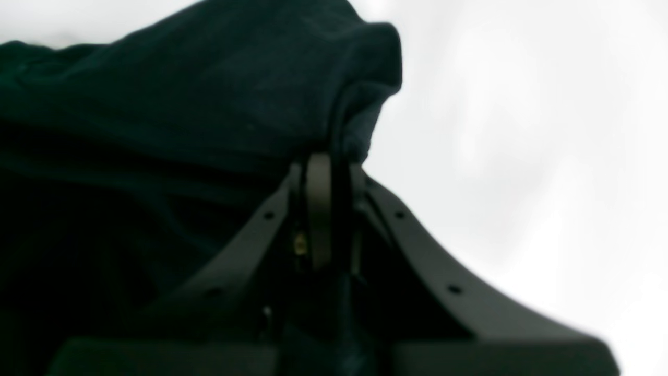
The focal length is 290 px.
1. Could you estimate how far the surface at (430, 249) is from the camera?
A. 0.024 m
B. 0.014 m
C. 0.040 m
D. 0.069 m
D
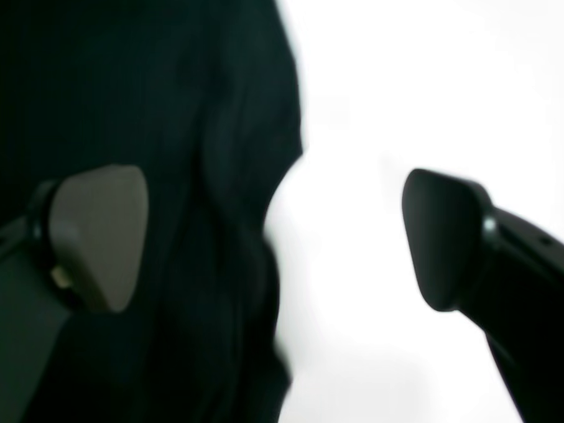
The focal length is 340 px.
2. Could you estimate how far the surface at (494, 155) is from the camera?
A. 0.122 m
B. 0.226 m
B
